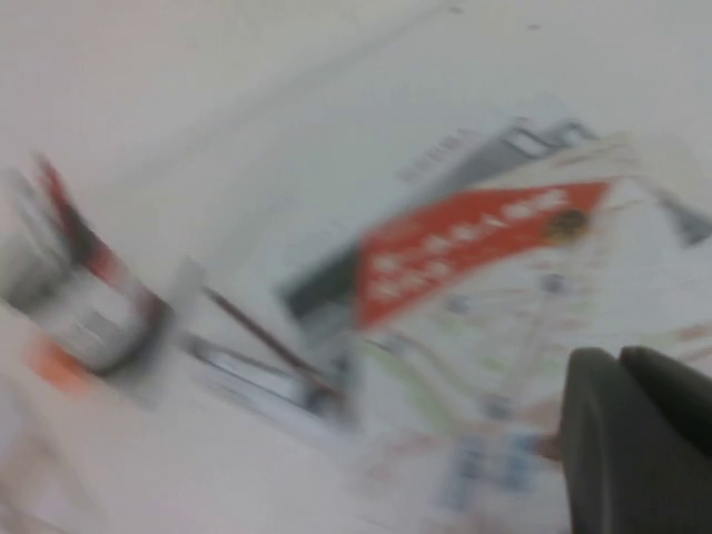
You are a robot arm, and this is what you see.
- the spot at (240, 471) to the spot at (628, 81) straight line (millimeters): 366
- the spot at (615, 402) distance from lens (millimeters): 93
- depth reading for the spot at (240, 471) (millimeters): 404
